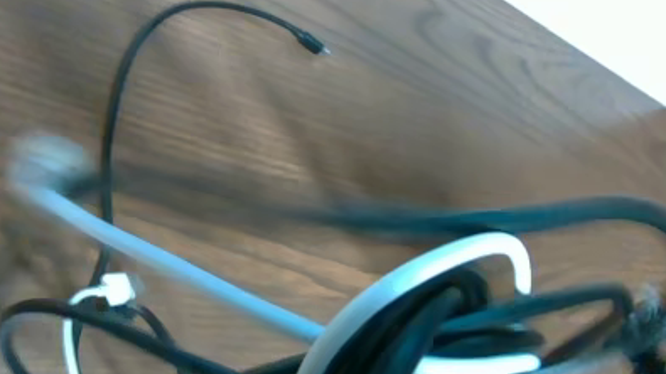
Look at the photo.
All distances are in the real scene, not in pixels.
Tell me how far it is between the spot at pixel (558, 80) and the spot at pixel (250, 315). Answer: 0.508 m
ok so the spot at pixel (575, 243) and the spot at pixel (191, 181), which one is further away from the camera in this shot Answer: the spot at pixel (575, 243)
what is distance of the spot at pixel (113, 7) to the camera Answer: 0.330 m
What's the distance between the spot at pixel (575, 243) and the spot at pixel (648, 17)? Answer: 0.286 m
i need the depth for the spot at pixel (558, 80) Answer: 0.674 m
